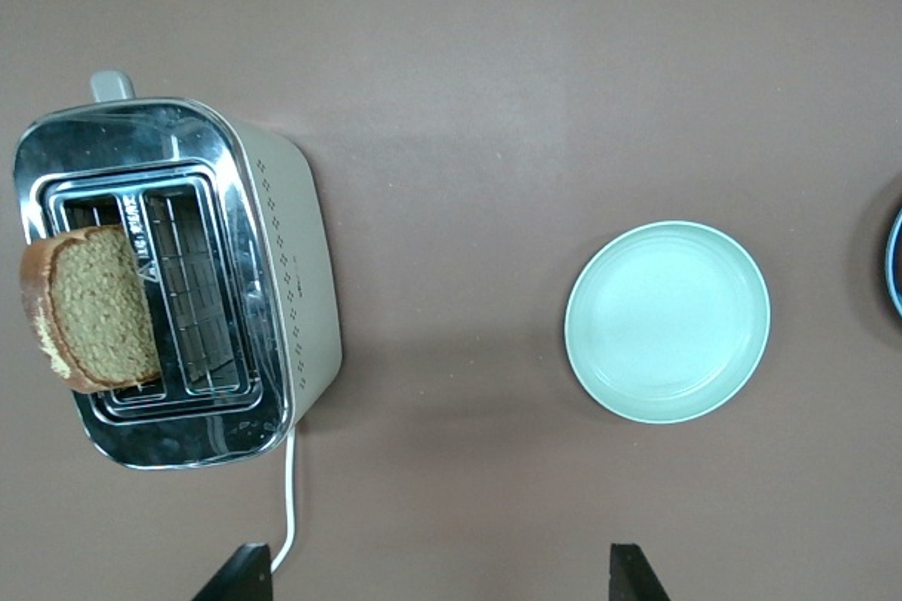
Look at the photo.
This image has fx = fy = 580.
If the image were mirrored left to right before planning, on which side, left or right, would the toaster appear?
right

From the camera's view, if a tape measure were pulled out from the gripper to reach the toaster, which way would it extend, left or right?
left

